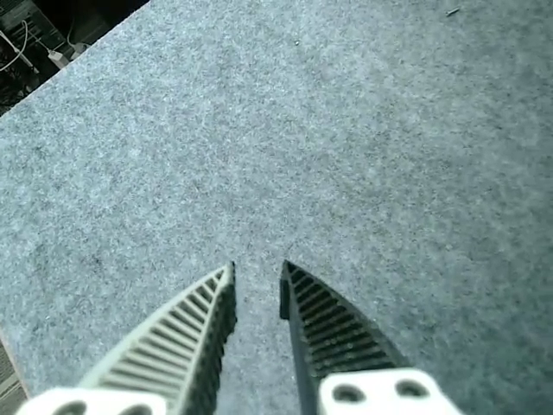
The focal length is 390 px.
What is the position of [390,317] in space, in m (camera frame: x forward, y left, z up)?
(0.201, -0.059, -0.055)

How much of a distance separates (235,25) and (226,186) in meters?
0.110

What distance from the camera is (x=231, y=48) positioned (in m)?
0.253

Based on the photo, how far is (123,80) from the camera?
0.861 feet

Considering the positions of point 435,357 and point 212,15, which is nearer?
point 435,357

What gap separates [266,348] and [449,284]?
0.101 meters

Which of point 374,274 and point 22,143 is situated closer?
point 374,274

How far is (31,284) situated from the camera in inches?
9.51

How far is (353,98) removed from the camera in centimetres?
23.1

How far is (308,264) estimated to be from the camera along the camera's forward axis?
0.701ft

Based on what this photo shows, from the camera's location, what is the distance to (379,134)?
22.3cm

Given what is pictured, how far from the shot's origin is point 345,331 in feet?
0.308

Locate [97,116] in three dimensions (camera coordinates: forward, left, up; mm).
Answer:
(260, 118, 62)

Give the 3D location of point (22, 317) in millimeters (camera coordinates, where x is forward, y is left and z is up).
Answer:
(237, 153, -65)

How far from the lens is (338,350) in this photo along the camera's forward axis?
8.9 cm

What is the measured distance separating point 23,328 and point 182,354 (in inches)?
7.94

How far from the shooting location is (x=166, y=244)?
230 mm

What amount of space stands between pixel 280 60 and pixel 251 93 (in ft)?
0.091

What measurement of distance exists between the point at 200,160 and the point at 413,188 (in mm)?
125

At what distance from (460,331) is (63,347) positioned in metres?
0.217

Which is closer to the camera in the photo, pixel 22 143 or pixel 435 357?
pixel 435 357
